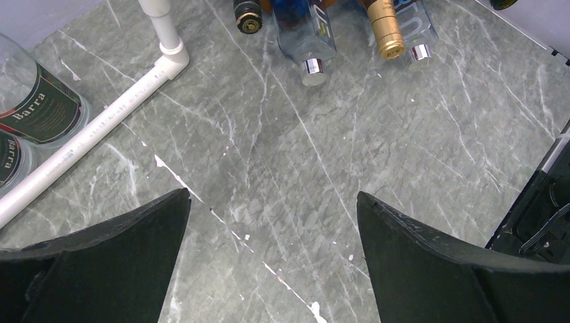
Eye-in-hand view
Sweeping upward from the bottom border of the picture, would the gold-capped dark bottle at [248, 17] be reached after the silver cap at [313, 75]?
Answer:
Yes
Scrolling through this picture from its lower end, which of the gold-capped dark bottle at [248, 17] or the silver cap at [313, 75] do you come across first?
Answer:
The silver cap
